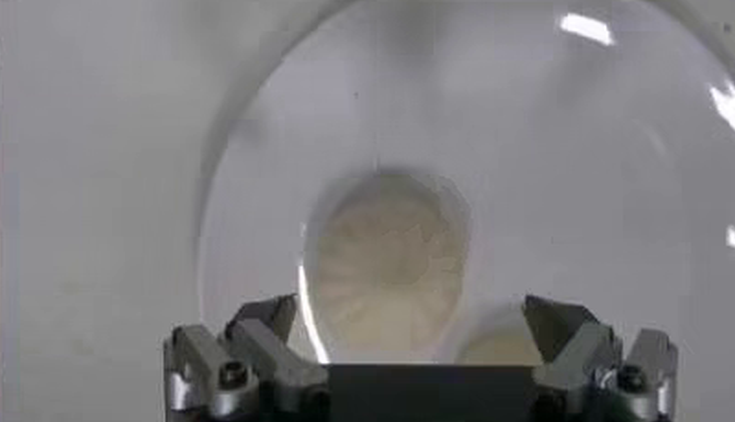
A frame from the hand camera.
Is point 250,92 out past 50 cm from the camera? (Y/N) N.
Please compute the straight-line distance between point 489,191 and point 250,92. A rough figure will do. Roughly 14 cm.
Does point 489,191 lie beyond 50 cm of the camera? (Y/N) N.
